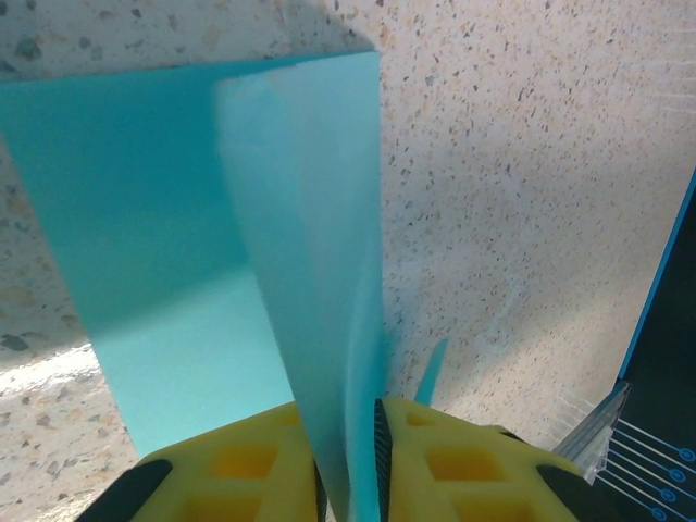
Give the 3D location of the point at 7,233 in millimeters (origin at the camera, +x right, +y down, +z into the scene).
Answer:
(-66, -5, 82)

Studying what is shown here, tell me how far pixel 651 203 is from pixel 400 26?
1.184ft

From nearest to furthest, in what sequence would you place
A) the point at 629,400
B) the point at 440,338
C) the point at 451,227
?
the point at 451,227, the point at 440,338, the point at 629,400

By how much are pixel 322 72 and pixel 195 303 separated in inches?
2.80

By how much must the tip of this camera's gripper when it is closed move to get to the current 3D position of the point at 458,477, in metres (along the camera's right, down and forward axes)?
(0.017, 0.001, -0.024)

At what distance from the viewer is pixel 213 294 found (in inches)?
4.49

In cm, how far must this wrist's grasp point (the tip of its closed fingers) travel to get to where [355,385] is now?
7.7

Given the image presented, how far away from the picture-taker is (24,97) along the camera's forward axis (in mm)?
76

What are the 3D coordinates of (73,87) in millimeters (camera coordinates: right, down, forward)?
(-53, -33, 80)

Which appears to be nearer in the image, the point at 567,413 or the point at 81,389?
the point at 81,389

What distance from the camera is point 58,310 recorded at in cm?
9.2

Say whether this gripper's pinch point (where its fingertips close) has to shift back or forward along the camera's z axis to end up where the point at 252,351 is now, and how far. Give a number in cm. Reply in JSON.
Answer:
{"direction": "forward", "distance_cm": 3.6}

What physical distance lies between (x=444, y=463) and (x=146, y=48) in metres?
0.098

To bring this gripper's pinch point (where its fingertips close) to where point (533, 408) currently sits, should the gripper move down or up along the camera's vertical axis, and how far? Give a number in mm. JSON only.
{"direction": "down", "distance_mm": 86}

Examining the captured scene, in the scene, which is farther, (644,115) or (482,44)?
(644,115)

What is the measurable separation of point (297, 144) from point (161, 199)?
0.040m

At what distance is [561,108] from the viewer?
0.211 metres

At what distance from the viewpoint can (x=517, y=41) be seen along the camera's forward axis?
170 millimetres

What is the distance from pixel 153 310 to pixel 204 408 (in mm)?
38

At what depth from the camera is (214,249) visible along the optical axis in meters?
0.110

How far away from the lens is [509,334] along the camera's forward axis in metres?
0.261

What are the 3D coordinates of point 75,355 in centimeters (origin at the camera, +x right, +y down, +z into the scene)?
(-6.3, 2.2, 9.7)

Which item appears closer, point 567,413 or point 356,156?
point 356,156

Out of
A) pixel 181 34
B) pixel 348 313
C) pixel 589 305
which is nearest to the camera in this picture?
pixel 181 34

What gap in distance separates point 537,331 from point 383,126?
0.215 meters

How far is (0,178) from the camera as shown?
7.8cm

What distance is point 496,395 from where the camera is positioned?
0.278 metres
